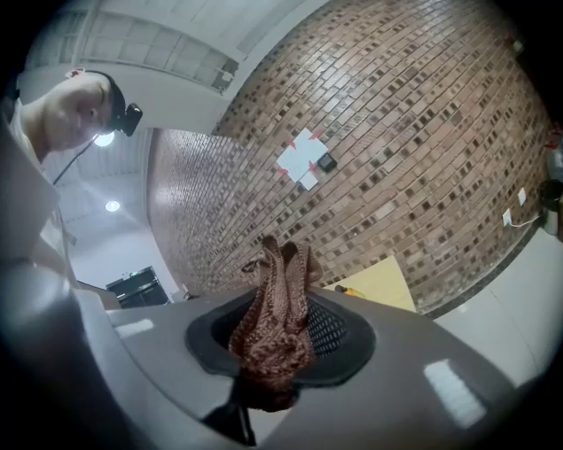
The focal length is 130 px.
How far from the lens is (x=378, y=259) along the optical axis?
728 mm

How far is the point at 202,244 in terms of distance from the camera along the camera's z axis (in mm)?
1831

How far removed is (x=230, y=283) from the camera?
1.716 meters

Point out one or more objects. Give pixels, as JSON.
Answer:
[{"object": "brown knitted cloth", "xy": [274, 318]}]

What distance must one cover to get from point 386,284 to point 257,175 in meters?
1.089

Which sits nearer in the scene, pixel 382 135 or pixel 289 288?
pixel 289 288

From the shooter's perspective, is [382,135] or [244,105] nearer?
[382,135]

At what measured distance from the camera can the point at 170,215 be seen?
2.424 m

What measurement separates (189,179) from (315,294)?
2.118m

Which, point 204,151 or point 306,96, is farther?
point 204,151

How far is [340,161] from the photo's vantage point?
696mm

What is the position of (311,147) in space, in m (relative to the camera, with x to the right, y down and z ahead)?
(0.188, -0.482, 0.748)

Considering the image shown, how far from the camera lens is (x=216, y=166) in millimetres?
1226

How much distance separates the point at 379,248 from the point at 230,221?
50.90 inches

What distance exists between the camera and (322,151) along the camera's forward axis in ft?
2.385

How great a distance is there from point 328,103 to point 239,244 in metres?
1.405

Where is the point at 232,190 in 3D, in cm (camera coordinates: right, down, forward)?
(-46.0, -32.0, 119.4)

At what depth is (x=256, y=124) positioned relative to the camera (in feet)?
2.887
